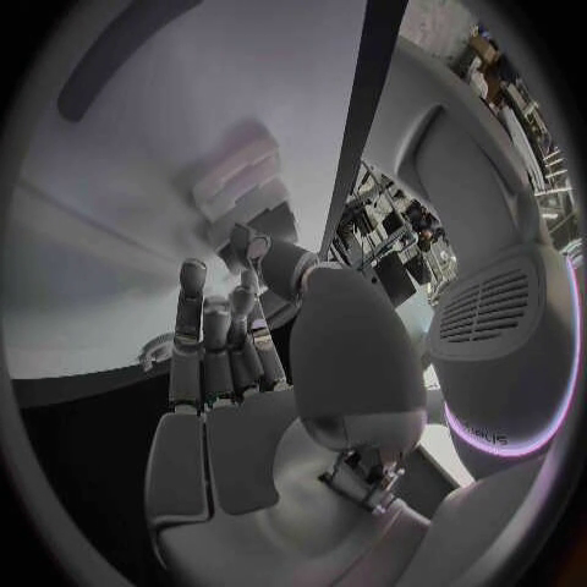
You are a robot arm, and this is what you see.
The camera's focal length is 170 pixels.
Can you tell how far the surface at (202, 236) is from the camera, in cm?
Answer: 11.5 centimetres
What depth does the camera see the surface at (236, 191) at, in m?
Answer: 0.090 metres
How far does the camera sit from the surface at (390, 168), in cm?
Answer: 22.4 centimetres
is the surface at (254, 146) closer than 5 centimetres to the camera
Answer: no
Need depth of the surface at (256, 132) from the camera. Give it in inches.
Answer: 2.9 inches
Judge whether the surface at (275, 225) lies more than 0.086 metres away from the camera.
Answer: yes
